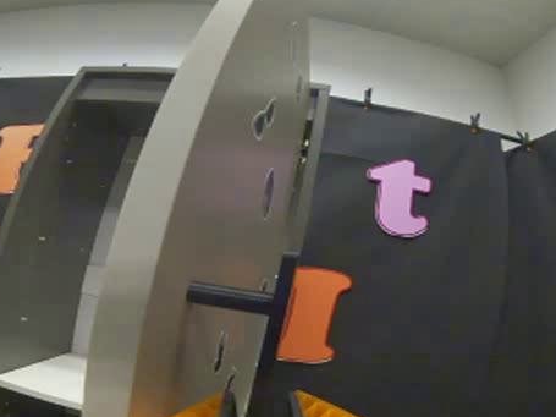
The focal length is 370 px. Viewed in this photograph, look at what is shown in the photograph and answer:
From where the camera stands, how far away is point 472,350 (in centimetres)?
90.4

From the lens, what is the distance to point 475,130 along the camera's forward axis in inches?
45.92

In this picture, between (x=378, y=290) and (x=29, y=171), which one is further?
(x=378, y=290)

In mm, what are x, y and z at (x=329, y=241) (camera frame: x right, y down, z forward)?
(142, 101, 1018)

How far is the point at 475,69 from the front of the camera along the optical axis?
5.815 feet

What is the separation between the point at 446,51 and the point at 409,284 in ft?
5.494

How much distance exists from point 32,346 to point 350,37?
201.6 cm

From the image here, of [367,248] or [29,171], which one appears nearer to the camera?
[29,171]

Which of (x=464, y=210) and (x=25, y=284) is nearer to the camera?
(x=25, y=284)

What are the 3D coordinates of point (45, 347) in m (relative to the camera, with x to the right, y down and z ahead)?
(-0.455, 0.291, 0.565)

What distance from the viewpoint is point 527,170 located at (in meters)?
1.028

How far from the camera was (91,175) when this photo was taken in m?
0.702

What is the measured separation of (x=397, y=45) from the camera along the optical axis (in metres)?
1.769

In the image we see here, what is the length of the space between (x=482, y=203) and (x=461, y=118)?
0.762 meters

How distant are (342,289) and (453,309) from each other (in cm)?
35.2

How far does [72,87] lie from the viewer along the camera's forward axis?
0.539 metres

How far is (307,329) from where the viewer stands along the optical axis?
0.928 meters
